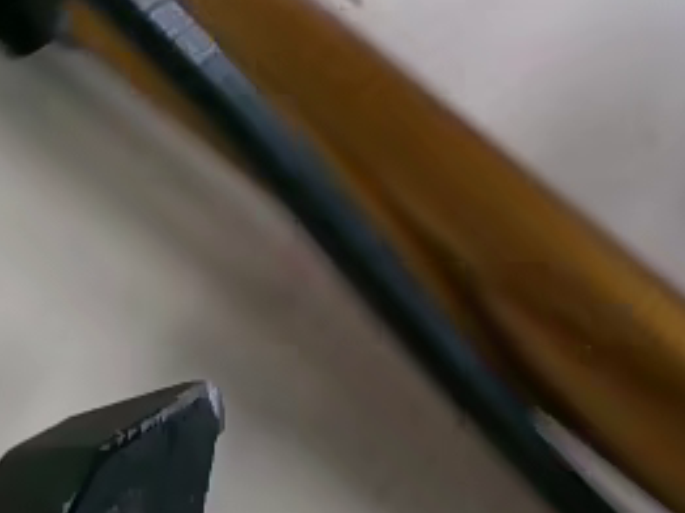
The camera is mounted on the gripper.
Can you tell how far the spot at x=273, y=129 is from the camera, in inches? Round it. 5in.
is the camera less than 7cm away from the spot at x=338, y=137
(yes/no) No.
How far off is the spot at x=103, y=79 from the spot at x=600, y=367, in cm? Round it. 9cm.
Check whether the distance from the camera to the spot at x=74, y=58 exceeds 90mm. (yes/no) Yes.
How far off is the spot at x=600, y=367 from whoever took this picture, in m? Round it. 0.14m.
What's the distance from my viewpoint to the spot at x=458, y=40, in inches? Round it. 9in.
